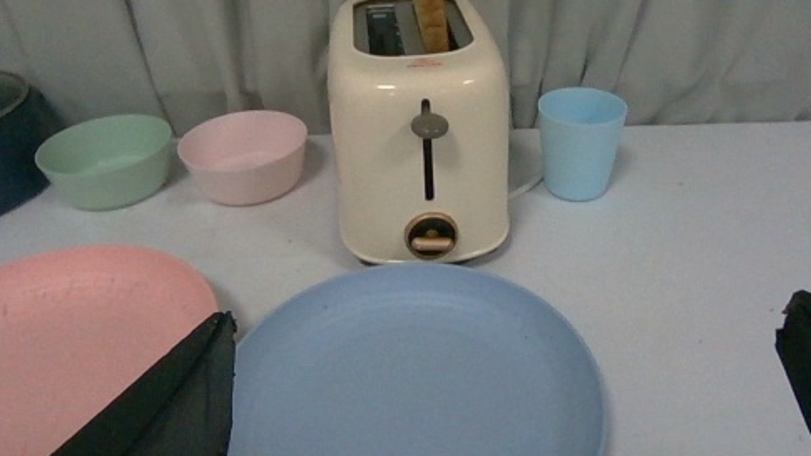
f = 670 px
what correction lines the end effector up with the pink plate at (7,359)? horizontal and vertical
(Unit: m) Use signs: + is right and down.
(-0.284, +0.258)
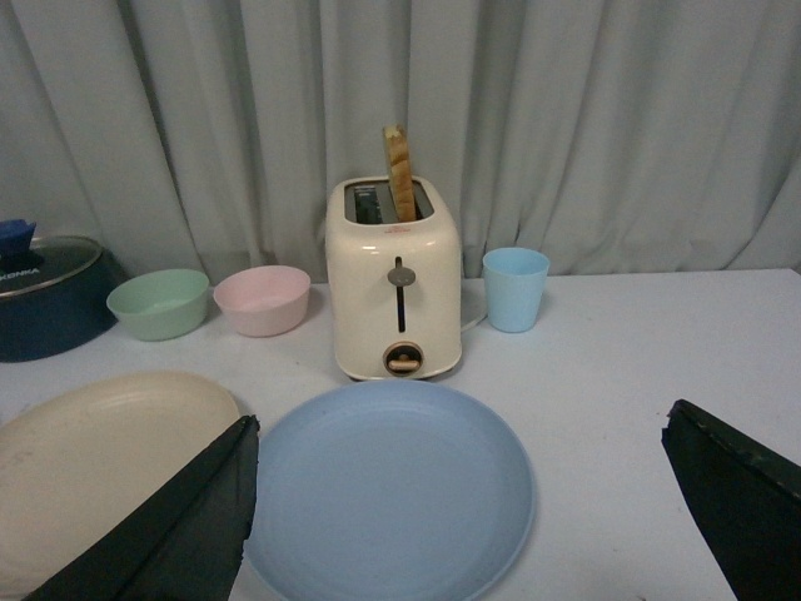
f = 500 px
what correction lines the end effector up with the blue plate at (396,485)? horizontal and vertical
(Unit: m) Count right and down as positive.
(-0.013, +0.252)
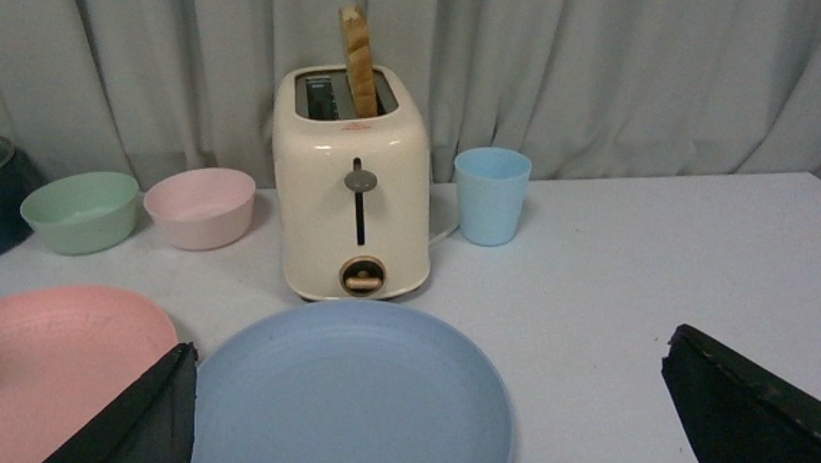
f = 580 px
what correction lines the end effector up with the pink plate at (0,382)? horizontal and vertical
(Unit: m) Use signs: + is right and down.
(-0.283, +0.256)
